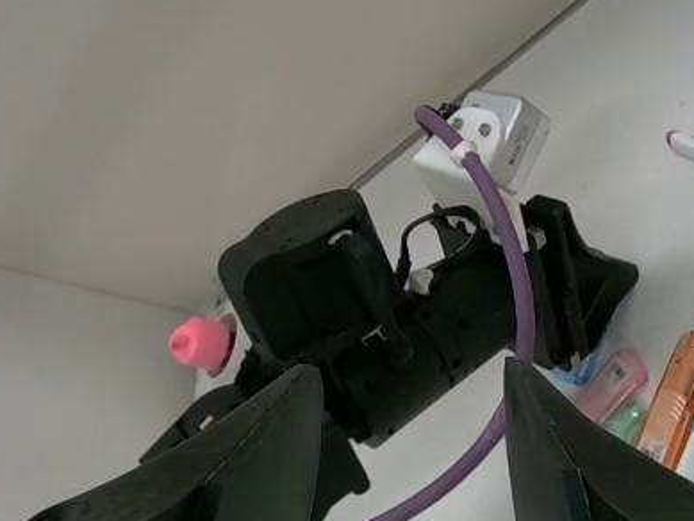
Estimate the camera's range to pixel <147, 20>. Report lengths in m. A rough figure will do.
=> 0.64
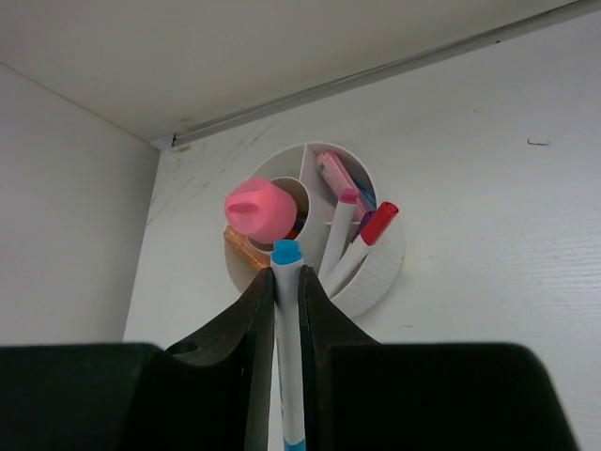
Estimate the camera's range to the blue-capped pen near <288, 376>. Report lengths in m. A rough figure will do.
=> 0.16
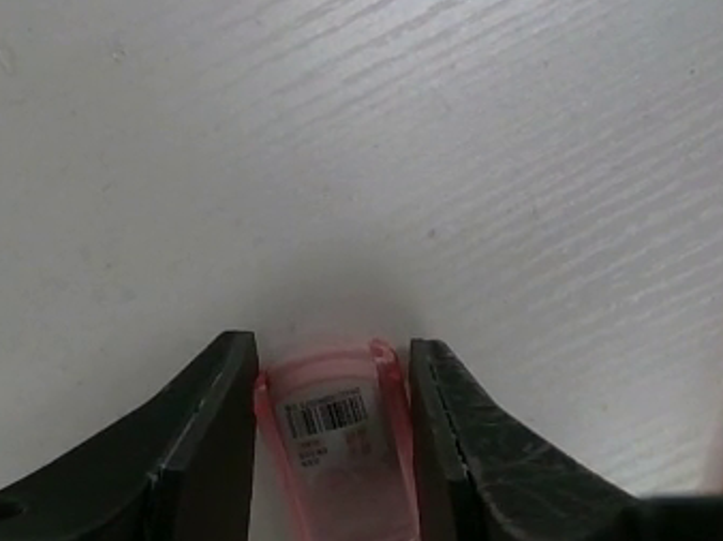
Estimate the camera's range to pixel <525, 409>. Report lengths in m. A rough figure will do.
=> 0.15
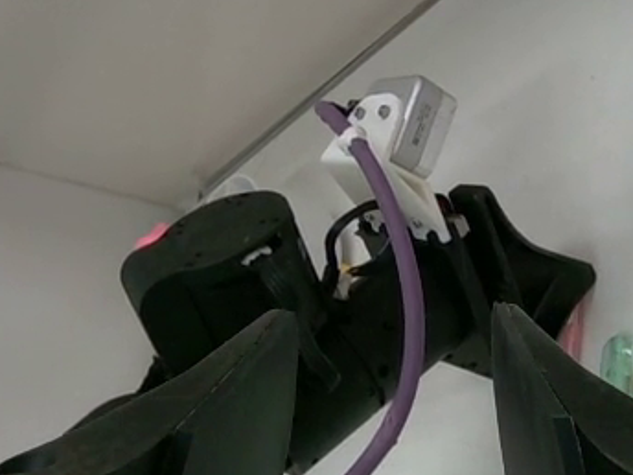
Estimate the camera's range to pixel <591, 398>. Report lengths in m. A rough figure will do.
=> 0.09
